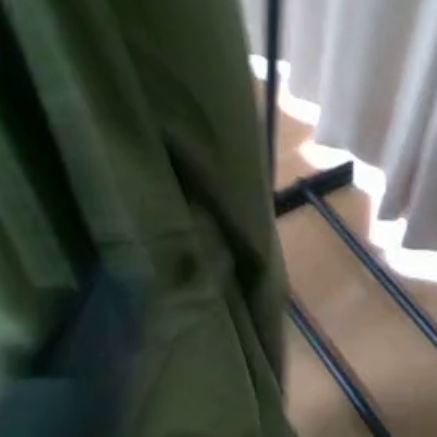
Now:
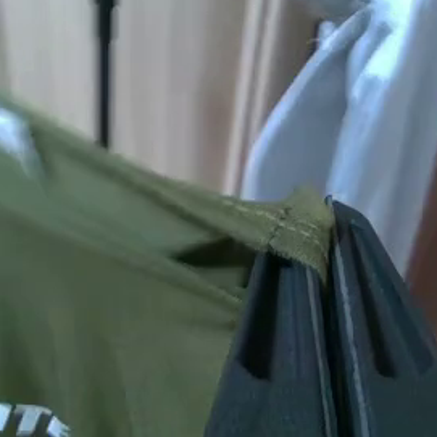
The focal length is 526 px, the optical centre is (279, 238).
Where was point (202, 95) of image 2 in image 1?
out of view
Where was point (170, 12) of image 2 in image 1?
out of view
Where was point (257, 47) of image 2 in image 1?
out of view
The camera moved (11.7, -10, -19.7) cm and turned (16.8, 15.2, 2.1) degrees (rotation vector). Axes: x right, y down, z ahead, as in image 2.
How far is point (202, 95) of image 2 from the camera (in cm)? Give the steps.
In image 1: out of view, so can't triangulate
Depth by eye ≈ 73.9 cm
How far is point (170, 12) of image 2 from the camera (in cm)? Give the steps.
In image 1: out of view, so can't triangulate
Depth by eye ≈ 71.8 cm
